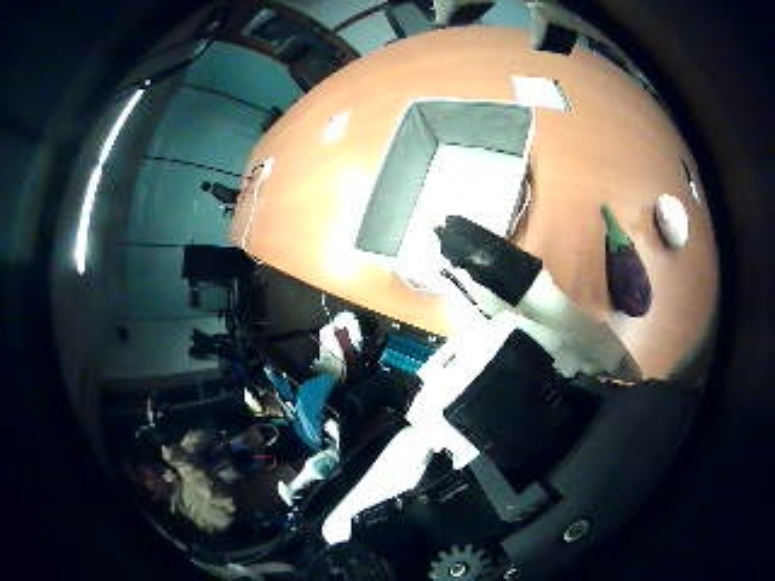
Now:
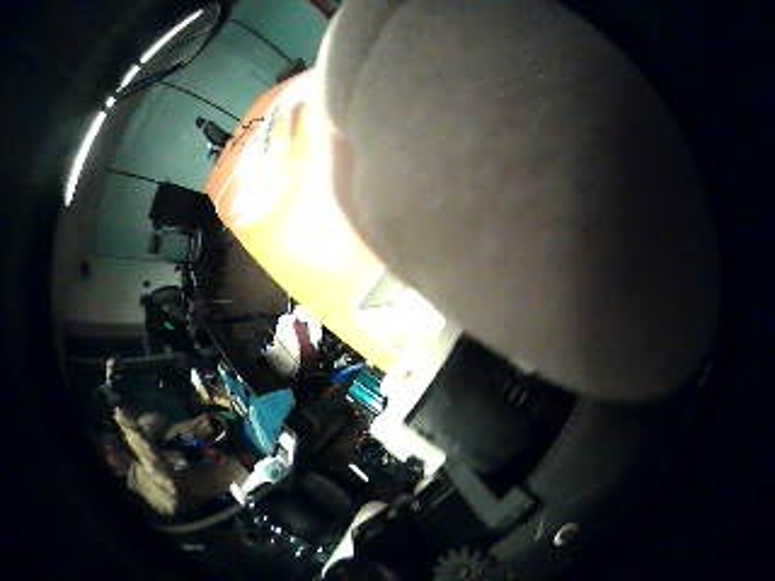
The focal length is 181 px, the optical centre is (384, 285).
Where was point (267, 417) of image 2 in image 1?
[309, 402]
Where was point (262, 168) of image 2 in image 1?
[274, 201]
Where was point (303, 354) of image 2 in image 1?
[348, 358]
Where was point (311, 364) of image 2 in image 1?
[356, 365]
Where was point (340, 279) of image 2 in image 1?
[353, 257]
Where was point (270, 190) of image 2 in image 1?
[285, 214]
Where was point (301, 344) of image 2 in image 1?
[344, 349]
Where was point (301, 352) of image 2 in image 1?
[345, 356]
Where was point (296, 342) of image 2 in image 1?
[339, 348]
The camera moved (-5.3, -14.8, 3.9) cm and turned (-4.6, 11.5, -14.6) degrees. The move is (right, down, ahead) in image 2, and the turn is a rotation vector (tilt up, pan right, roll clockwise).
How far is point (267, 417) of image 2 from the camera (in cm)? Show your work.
Same point in image 1: (309, 402)
Lens distortion: too large to triangulate
Depth by eye ≈ 39.6 cm
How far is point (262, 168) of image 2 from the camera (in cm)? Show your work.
Same point in image 1: (274, 201)
Lens distortion: too large to triangulate
Depth by eye ≈ 69.2 cm
